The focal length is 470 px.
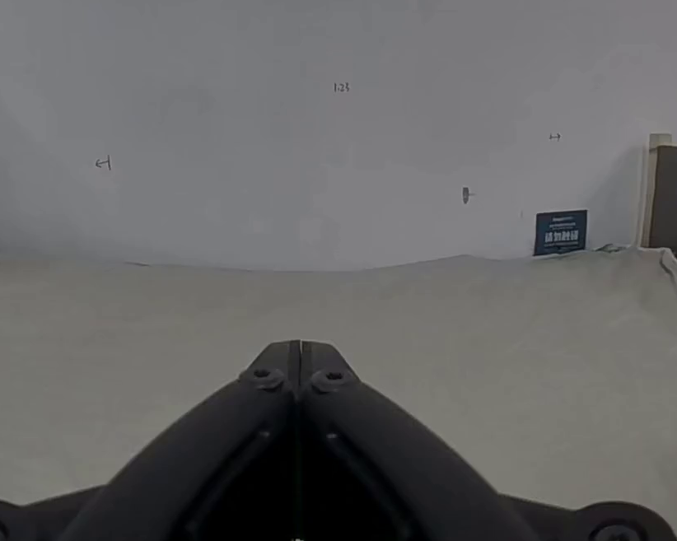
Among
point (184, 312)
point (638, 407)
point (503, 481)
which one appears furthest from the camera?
point (184, 312)

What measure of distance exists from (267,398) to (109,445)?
521 millimetres

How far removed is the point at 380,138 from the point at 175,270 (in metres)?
0.619

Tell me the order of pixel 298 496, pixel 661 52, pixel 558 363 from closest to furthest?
pixel 298 496 < pixel 558 363 < pixel 661 52

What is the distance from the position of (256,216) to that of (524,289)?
68.3 cm

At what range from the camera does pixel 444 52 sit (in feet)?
3.599

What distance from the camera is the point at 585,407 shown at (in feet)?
1.947

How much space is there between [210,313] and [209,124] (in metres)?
0.509

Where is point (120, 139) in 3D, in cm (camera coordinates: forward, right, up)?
(110.8, -57.8, 32.5)

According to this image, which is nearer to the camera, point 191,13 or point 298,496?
point 298,496

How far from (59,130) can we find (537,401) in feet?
4.153

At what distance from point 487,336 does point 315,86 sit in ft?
2.381

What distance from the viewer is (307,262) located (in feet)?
4.093

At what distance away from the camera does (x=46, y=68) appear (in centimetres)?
102.5

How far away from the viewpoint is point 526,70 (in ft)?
3.703

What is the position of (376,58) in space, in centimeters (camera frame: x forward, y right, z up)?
(109.0, 10.4, 53.1)

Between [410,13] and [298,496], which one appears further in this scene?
[410,13]

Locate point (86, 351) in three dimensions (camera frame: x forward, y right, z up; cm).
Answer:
(69.7, -40.2, -15.3)

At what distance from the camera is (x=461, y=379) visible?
0.691m

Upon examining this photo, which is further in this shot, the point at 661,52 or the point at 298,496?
the point at 661,52

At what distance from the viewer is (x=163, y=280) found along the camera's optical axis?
3.439ft

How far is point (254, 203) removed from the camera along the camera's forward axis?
3.897 feet

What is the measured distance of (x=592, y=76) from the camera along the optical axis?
114.8 cm
